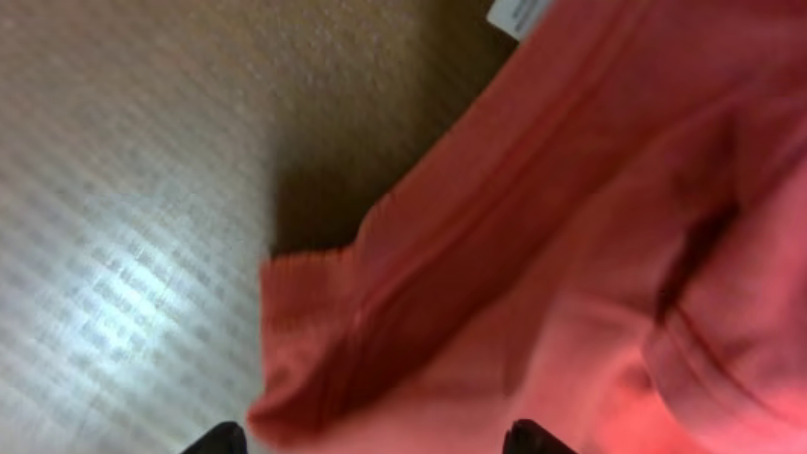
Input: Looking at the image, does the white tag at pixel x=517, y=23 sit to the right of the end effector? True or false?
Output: true
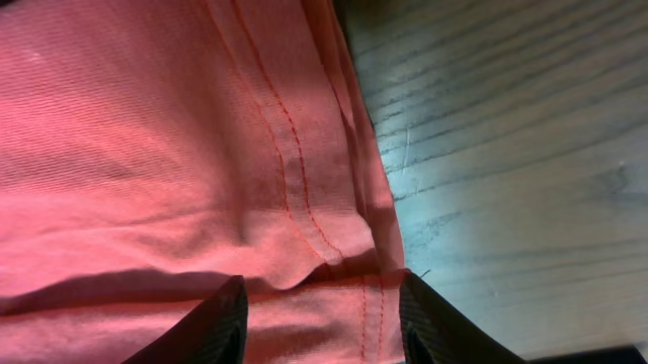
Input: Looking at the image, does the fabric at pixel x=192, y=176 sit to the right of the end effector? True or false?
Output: false
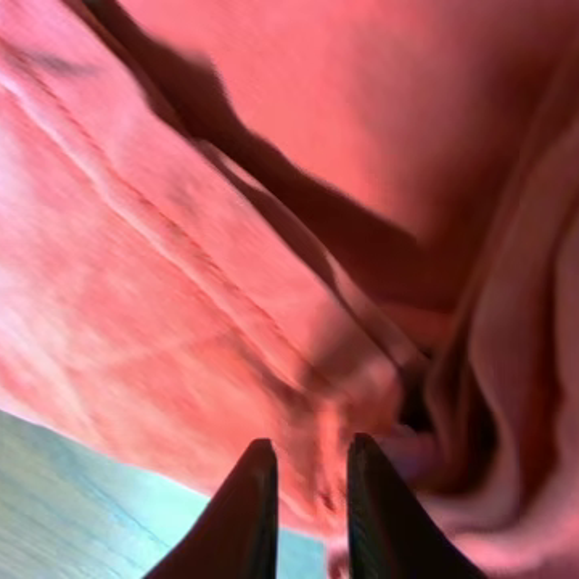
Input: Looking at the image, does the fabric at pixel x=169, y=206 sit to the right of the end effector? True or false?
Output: false
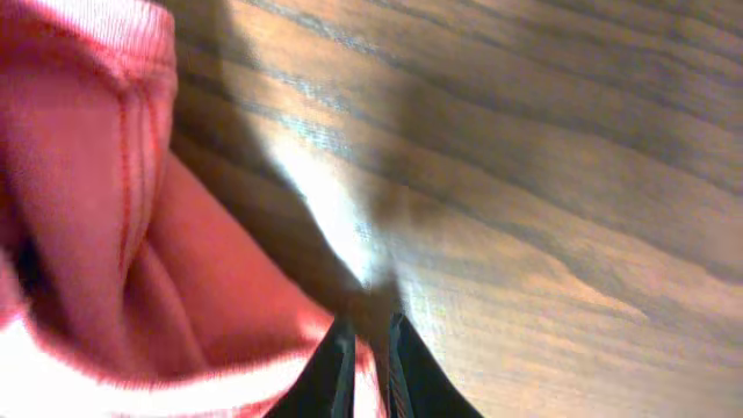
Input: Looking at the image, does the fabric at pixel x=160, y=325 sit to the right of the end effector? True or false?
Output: false
